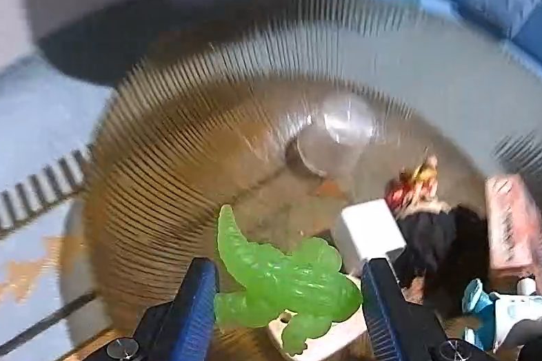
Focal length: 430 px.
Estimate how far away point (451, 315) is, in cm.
20.6
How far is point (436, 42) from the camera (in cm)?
26.6
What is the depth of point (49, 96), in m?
0.261
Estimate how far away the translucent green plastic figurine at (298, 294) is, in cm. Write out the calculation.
True size ≈ 4.0 cm
Edges: (225, 268), (353, 314)
Size in the image = √((353 - 225)² + (314 - 268)²) = 136 px
Distance = focal length × true size / size in the image = 430 × 4.0 / 136 = 12.6 cm
